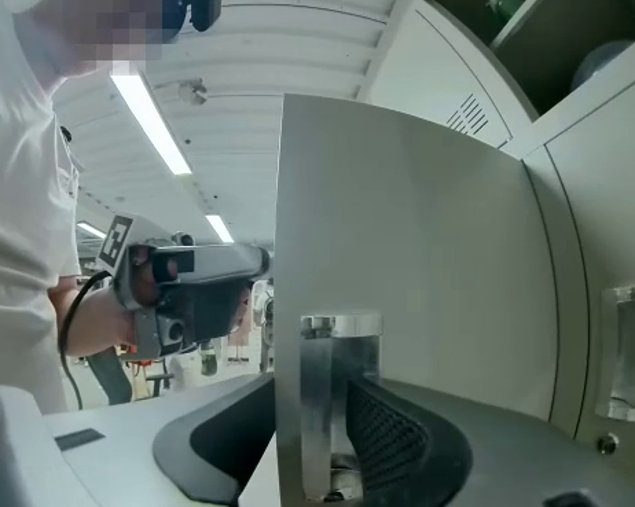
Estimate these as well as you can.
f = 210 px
distance from camera to the spot at x=158, y=208 - 2.91 m
metal handle (x, y) - x=326, y=397
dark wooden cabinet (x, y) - not in the image
